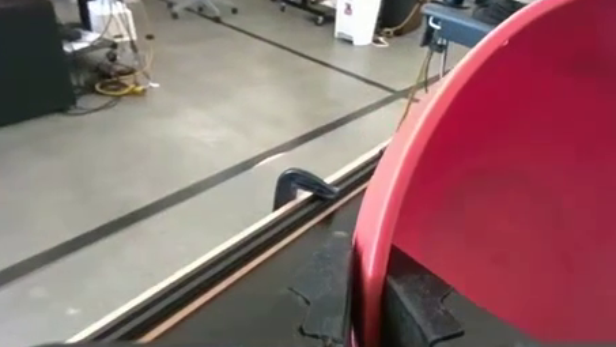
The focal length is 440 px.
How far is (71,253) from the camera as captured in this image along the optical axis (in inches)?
64.65

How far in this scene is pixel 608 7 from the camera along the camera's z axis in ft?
0.361

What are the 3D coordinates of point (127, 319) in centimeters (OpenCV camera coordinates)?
(-16.0, 12.9, 39.2)

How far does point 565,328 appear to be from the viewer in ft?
0.486

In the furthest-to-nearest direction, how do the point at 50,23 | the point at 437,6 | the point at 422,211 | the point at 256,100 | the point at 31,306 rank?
the point at 256,100
the point at 50,23
the point at 31,306
the point at 437,6
the point at 422,211

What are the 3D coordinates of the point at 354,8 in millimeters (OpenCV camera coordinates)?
(434, -1538, 4113)

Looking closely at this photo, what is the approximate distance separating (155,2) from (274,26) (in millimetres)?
1327

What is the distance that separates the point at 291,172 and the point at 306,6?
451.2 cm

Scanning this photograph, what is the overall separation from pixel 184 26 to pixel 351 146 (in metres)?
2.372

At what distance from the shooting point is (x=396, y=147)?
0.305 ft

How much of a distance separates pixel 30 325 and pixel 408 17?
424.0 cm

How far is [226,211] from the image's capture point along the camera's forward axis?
6.343 feet

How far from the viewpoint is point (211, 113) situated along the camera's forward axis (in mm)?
2702

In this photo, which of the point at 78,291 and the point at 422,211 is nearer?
the point at 422,211

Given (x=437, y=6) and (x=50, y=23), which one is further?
(x=50, y=23)

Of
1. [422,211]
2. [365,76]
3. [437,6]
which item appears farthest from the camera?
[365,76]

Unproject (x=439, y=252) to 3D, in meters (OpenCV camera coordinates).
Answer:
(0.040, 0.024, 0.134)

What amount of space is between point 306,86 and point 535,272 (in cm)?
313.0

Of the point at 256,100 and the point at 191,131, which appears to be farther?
the point at 256,100

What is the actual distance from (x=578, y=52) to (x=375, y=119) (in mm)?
2822

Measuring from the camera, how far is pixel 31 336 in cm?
133.9

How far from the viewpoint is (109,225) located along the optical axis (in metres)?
1.799

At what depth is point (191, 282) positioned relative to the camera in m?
0.436
